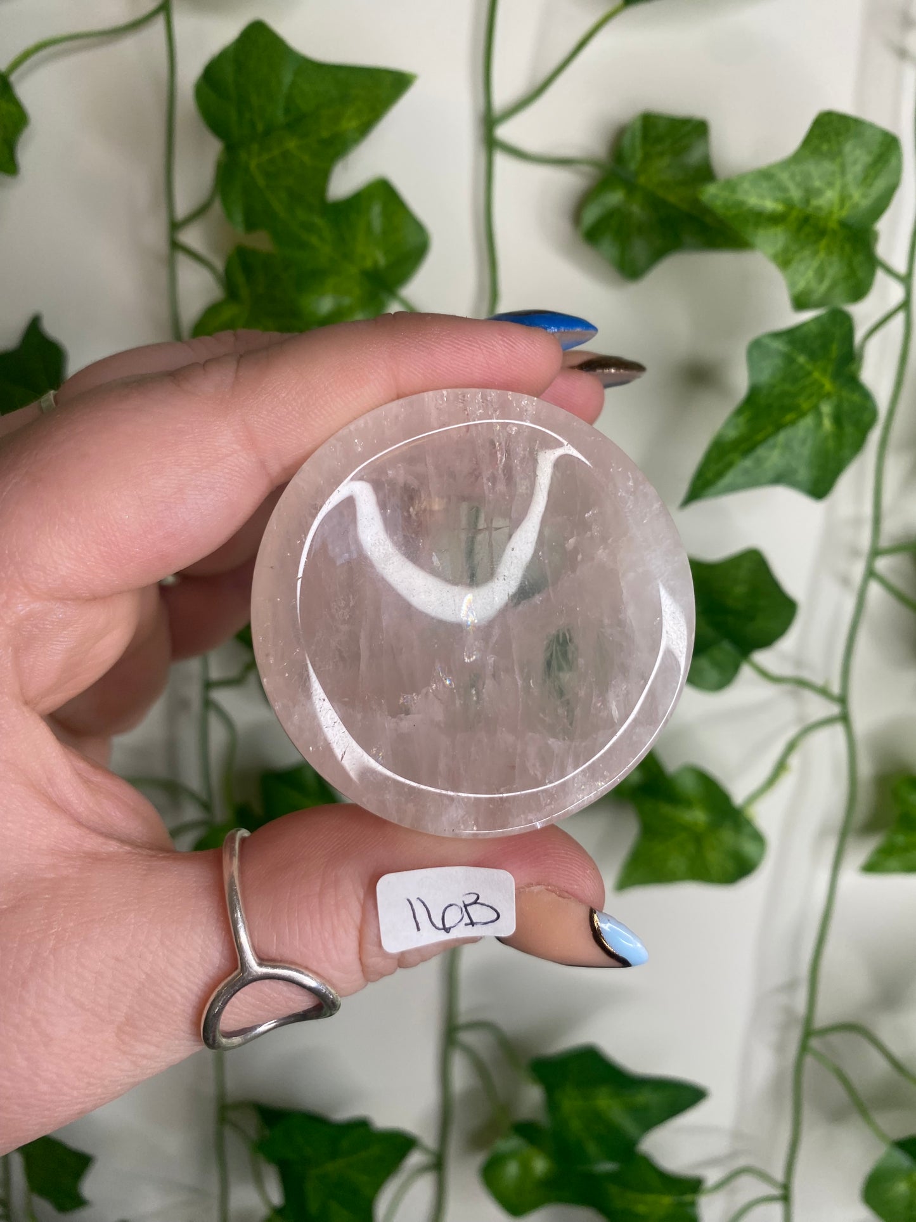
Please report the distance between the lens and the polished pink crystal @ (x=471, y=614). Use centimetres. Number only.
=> 15.2
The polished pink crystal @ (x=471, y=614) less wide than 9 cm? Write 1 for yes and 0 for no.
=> 1
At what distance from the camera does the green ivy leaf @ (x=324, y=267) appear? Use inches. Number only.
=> 8.0
